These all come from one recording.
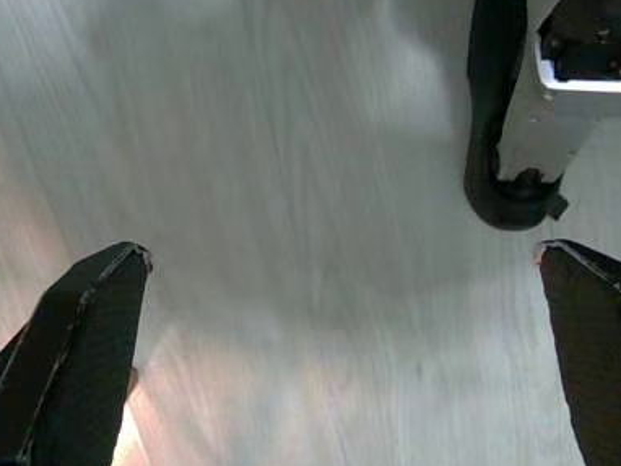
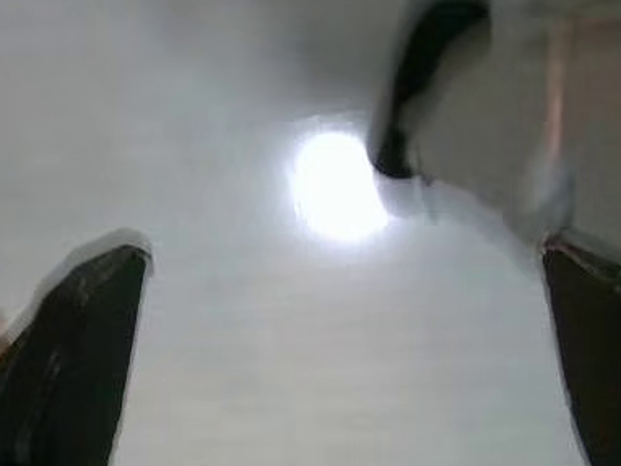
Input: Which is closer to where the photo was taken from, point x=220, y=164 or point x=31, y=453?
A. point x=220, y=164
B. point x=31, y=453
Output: B
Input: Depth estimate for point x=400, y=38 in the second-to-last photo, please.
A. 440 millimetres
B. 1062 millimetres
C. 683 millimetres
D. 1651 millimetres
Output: A
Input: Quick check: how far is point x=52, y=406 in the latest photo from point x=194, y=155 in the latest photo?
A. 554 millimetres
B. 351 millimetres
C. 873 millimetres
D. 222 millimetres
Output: A
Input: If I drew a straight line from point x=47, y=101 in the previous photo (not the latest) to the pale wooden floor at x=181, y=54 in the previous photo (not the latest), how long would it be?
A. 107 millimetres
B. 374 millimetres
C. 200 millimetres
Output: A
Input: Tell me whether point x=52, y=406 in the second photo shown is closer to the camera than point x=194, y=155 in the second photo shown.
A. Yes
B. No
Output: A
